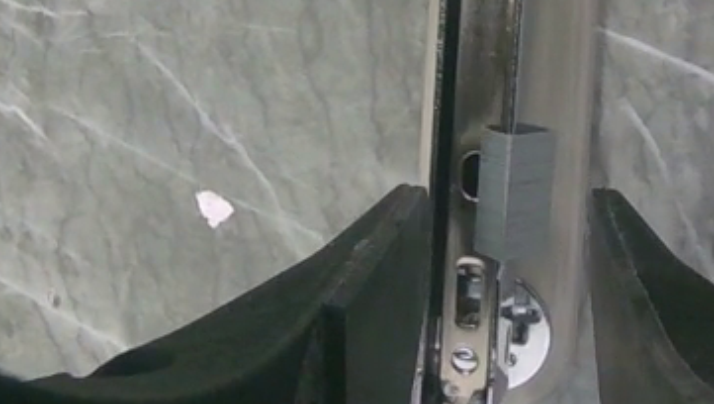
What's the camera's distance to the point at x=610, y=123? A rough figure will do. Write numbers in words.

Eighteen centimetres.

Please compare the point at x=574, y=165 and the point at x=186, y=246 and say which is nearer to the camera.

The point at x=574, y=165.

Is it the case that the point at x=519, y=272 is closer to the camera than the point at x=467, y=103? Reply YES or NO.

NO.

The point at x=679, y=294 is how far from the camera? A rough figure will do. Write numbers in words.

Nine centimetres.

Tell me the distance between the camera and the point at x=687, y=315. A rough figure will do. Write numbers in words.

Nine centimetres.

